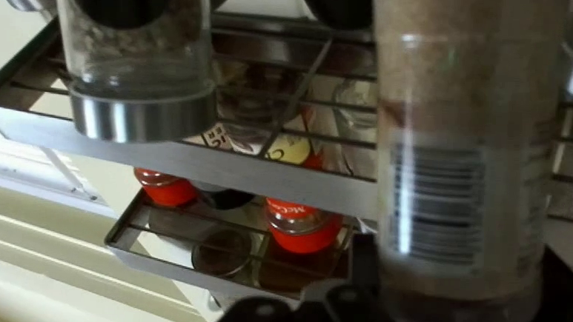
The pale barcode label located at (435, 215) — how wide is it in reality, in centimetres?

2.1 cm.

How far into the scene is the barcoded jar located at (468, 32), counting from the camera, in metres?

0.105 m.

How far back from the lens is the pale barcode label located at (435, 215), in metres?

0.121 m.

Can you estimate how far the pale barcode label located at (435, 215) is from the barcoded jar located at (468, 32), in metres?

0.039 m.

